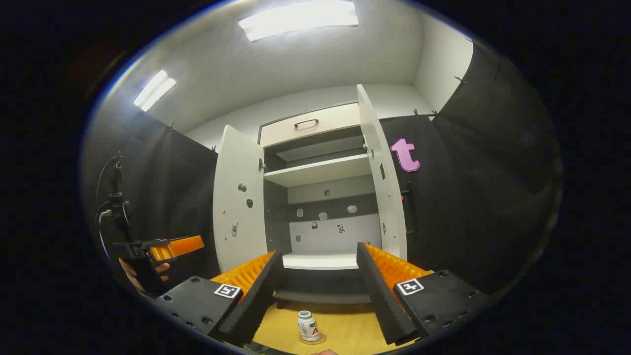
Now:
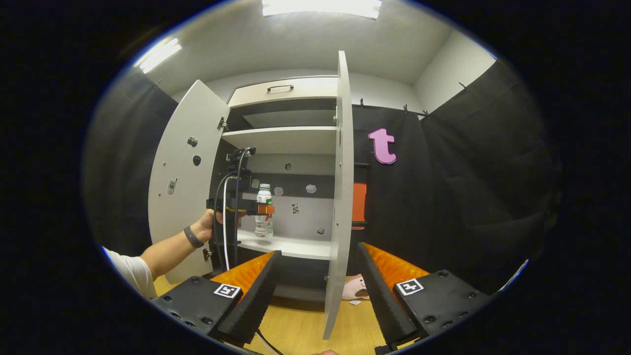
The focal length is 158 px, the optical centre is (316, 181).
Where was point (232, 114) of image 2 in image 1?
[267, 154]
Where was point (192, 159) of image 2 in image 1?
[246, 202]
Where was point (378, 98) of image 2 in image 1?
[387, 107]
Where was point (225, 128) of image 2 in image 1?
[264, 169]
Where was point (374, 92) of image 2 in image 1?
[382, 101]
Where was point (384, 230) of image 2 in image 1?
[423, 232]
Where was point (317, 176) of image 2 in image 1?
[355, 197]
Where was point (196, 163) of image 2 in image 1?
[250, 206]
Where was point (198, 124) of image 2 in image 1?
[241, 169]
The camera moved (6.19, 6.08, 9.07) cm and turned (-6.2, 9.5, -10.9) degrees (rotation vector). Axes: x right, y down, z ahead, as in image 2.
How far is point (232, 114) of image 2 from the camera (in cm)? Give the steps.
In image 1: (267, 154)
Lens distortion: too large to triangulate
Estimated depth ~ 60.8 cm
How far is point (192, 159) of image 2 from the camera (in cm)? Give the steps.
In image 1: (246, 202)
Lens distortion: too large to triangulate
Estimated depth ~ 41.7 cm
